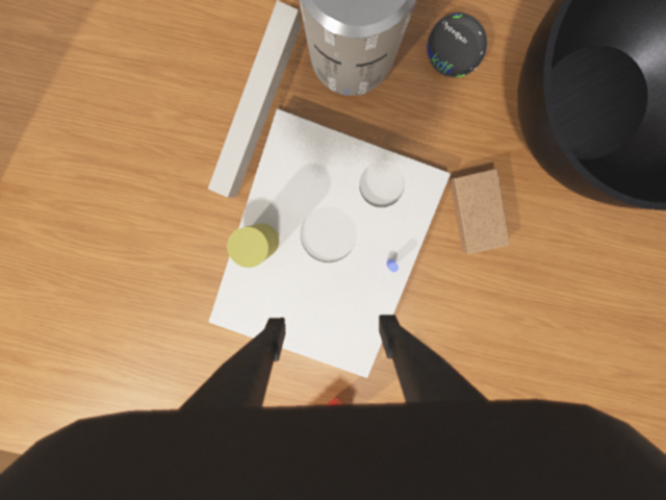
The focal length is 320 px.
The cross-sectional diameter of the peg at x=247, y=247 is 0.032 metres.
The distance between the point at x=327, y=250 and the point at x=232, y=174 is 0.107 metres.
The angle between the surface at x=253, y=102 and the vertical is 90°.
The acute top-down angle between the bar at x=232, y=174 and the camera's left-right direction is 67°.
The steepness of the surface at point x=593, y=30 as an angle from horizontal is 39°.
